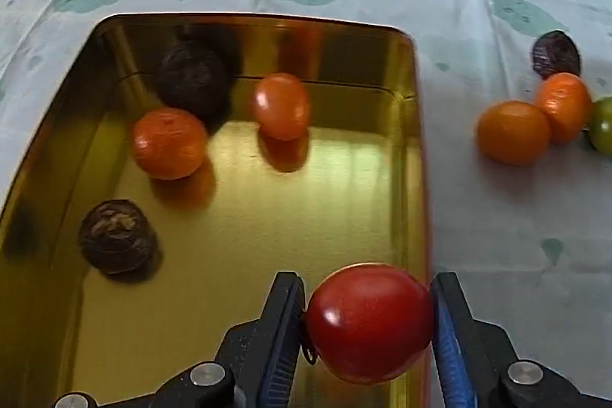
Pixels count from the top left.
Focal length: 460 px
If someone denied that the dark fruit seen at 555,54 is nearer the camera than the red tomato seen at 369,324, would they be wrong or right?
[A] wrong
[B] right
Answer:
[B] right
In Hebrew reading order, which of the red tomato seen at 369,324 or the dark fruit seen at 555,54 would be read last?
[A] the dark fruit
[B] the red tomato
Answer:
[B] the red tomato
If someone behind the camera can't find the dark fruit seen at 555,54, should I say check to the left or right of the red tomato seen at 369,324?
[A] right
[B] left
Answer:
[A] right
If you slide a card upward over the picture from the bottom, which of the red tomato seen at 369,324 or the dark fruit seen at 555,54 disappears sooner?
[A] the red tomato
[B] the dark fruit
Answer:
[A] the red tomato
